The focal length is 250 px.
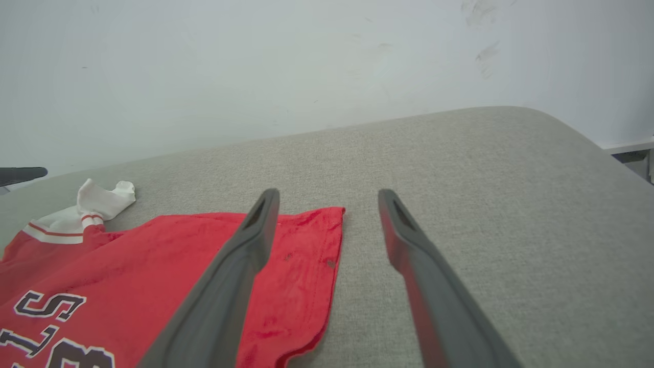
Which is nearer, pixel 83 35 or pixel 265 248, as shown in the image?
pixel 265 248

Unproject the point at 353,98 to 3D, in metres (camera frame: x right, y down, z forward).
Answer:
(0.062, -0.186, 0.567)

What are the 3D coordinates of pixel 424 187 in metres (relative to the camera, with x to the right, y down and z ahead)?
(0.102, 0.008, 0.255)

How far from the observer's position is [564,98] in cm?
54.9

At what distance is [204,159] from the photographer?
0.405 m

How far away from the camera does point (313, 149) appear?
0.361 m

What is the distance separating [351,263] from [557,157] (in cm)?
26.0

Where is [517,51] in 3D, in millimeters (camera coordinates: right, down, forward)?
(393, -264, 494)

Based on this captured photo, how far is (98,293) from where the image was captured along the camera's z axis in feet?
0.701

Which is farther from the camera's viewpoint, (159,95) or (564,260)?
(159,95)

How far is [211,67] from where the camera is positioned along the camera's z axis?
52.9 cm

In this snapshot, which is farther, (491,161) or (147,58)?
(147,58)

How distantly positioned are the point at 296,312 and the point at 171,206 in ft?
0.741

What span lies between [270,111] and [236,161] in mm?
250

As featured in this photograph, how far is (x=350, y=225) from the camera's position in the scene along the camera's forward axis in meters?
0.234

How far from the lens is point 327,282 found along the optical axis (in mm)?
192

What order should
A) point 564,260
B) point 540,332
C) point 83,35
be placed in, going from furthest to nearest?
point 83,35, point 564,260, point 540,332

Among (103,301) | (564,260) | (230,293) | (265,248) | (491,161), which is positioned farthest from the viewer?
(491,161)

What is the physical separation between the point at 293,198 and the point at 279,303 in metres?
0.118

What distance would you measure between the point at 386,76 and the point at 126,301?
0.555m

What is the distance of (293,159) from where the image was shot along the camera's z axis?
0.344 m

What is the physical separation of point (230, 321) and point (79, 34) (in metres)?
0.734

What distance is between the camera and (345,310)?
0.582ft
